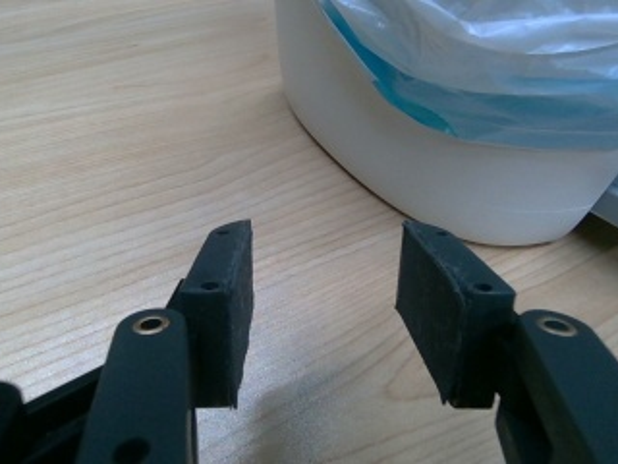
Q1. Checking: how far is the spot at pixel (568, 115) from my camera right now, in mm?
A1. Roughly 106 millimetres.

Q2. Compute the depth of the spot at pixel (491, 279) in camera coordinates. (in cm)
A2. It's roughly 7.6 centimetres from the lens.

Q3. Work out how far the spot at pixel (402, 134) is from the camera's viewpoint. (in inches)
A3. Looks like 5.6 inches.

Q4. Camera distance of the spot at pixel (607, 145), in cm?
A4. That's 11.7 centimetres.

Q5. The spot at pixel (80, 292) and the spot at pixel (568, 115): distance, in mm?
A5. ~156 millimetres

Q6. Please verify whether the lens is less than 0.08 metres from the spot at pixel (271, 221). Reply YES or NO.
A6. NO

